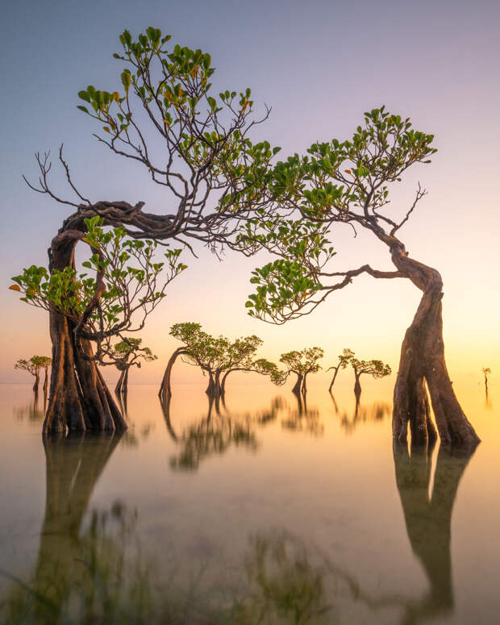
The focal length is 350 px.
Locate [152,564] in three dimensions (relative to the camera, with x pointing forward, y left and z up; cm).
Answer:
(344, 96, -249)

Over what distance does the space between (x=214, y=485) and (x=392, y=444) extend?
6.73 m

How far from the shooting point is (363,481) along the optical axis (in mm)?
6914

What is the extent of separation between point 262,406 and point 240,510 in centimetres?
2646

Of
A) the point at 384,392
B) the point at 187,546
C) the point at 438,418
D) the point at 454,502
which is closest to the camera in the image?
the point at 187,546

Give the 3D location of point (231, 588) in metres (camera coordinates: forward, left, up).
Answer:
(3.03, 0.16, -2.39)

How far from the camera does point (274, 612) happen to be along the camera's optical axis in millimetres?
2713

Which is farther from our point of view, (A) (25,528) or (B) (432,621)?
(A) (25,528)

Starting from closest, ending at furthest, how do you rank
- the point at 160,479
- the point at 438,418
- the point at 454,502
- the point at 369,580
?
1. the point at 369,580
2. the point at 454,502
3. the point at 160,479
4. the point at 438,418

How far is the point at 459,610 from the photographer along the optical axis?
9.15 ft

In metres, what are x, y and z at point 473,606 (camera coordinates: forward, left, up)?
(2.83, -1.82, -2.39)

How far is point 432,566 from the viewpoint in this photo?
346 centimetres

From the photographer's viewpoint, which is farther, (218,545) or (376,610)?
(218,545)

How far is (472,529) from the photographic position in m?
4.49

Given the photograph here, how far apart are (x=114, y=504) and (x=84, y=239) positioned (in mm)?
6434

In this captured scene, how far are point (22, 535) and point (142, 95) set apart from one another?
716cm

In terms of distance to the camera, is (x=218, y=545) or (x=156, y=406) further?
(x=156, y=406)

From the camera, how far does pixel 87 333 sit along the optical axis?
11.9m

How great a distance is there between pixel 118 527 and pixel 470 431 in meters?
9.39

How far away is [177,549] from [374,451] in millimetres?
7845

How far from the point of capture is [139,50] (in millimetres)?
6016

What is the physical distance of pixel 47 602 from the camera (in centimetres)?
279

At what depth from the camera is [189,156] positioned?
8.41m
